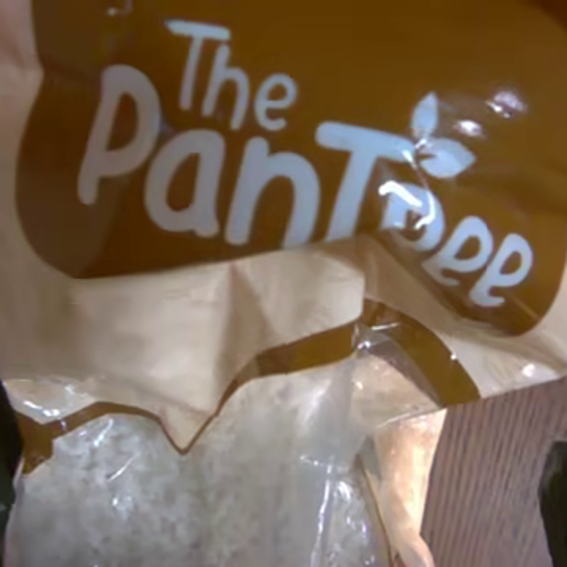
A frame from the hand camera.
left-right and up-down from the gripper's centerline to the long biscuit packet at (307, 214) ... right 0.003 m and up 0.056 m
the long biscuit packet at (307, 214) distance from viewpoint ... 0.052 m
